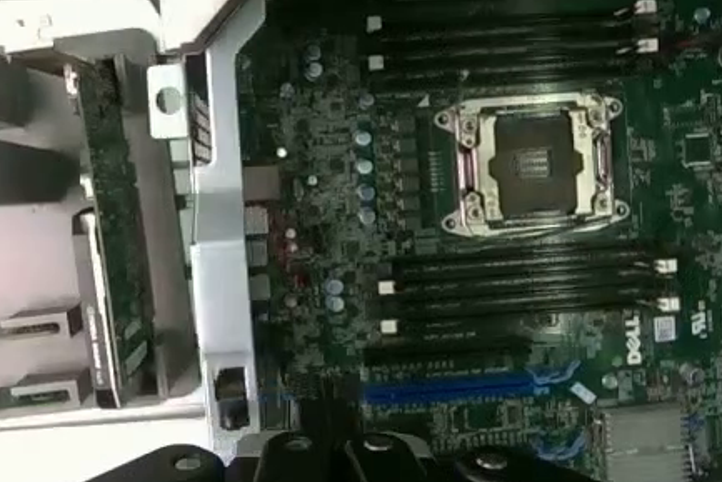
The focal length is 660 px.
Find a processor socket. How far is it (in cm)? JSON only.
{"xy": [532, 154], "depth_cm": 35.6}
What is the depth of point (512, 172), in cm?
35.6
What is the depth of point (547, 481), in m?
0.10
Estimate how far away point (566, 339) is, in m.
0.36
